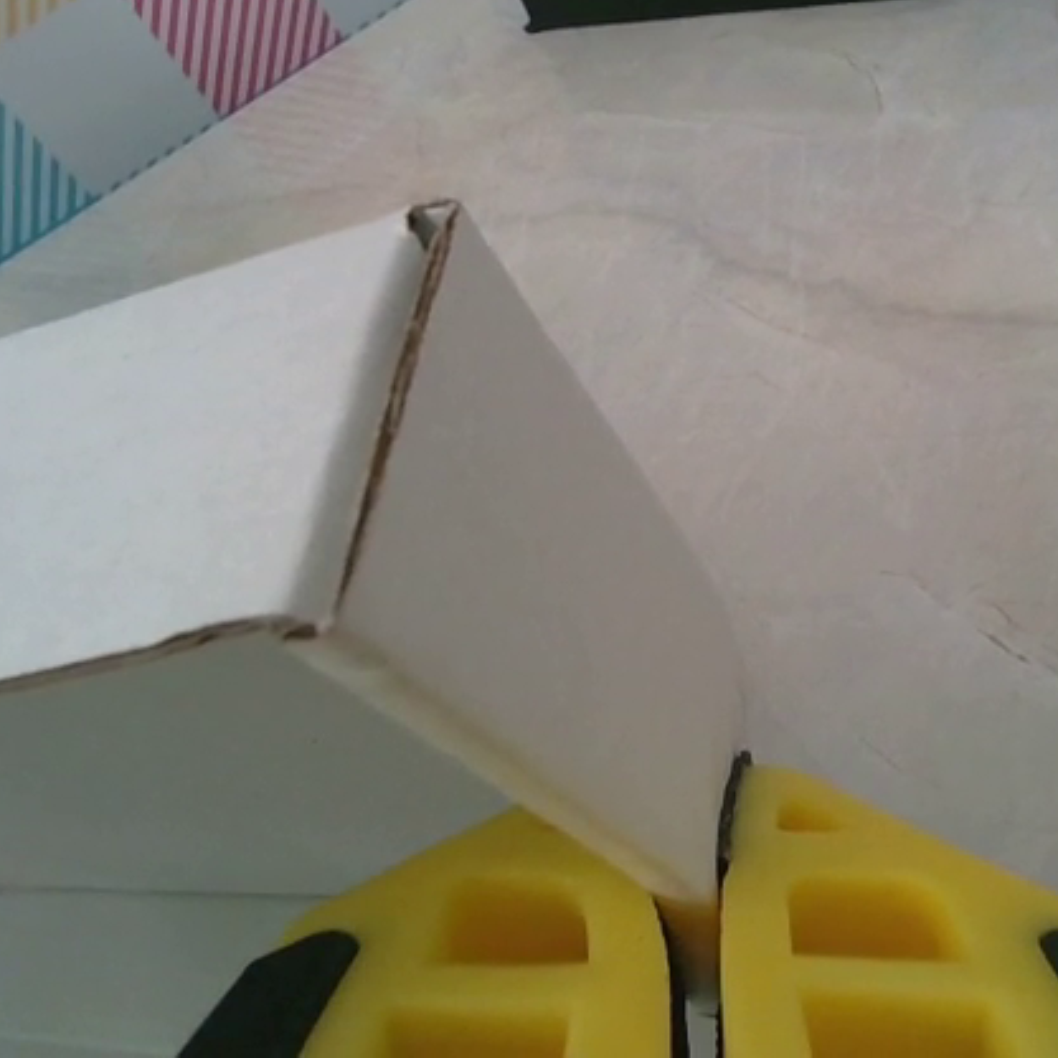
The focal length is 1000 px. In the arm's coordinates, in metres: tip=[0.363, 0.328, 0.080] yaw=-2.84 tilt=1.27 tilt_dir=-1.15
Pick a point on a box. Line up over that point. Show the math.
Box: at (280, 569)
Going straight down, the gripper lands at: (694, 828)
Offset right in the picture: about -0.002 m
Offset up in the picture: about -0.010 m (measured parallel to the ground, though from here the point appears above the landing spot)
Picture right, in the arm's axes = (cos(yaw), sin(yaw)) = (cos(-2.84), sin(-2.84)) = (-0.955, -0.297)
Picture up, in the arm's axes = (-sin(yaw), cos(yaw)) = (0.297, -0.955)
Move = offset right * picture right + offset up * picture up = -0.002 * (-0.955, -0.297) + (-0.010) * (0.297, -0.955) = (-0.001, 0.010) m
New position = tip + move = (0.363, 0.328) + (-0.001, 0.010) = (0.362, 0.338) m
Distance to move = sqrt((-0.001)^2 + 0.010^2) = 0.010 m
Lined up before the move (within 0.02 m)? 0.010 < 0.02, so yes
